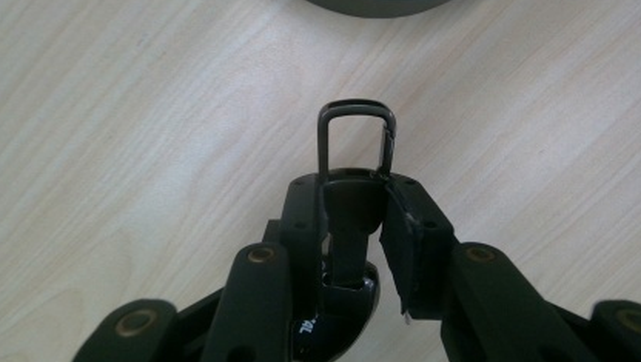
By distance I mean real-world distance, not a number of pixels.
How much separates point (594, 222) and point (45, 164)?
0.28m

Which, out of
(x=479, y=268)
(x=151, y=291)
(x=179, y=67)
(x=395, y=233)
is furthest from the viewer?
(x=151, y=291)

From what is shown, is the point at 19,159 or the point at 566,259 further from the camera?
the point at 566,259

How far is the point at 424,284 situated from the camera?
0.08 metres

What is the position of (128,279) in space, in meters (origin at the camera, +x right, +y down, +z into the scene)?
(-0.099, 0.051, 0.170)

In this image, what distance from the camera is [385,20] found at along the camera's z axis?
152mm

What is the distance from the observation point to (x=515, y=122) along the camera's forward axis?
16.5 cm

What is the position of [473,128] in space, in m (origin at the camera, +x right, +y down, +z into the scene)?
(0.076, -0.026, 0.165)

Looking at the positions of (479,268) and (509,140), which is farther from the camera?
(509,140)

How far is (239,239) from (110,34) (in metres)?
0.11

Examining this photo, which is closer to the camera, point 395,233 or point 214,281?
point 395,233

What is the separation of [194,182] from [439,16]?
5.51 inches

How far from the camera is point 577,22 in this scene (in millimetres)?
157

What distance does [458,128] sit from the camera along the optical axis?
164 millimetres

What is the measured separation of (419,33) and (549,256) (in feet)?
0.45

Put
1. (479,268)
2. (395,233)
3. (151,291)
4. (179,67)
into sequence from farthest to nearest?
(151,291) → (179,67) → (395,233) → (479,268)

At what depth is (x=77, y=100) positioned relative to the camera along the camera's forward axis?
0.496ft

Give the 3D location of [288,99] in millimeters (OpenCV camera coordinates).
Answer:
(-15, -38, 157)

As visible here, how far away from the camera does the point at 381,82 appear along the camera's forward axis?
15.8 centimetres

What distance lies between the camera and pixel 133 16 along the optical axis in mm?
146

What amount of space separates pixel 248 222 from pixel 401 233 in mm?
99

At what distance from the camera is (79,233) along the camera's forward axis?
16.4 centimetres

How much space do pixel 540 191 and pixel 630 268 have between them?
0.241 feet
